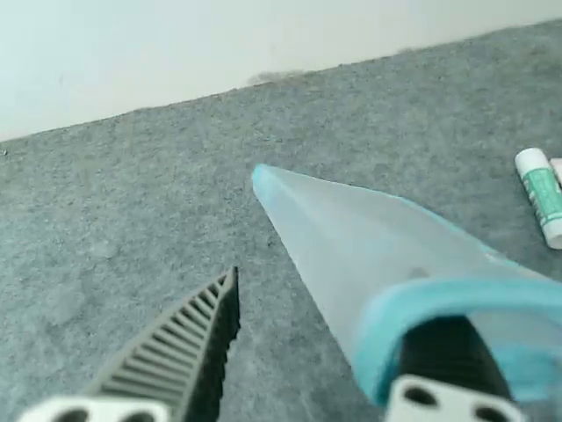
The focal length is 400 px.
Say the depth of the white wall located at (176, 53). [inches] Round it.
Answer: 17
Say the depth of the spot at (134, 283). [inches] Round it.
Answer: 12
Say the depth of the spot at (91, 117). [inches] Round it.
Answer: 19
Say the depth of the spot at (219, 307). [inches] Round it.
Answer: 4
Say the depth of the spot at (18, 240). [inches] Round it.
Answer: 14
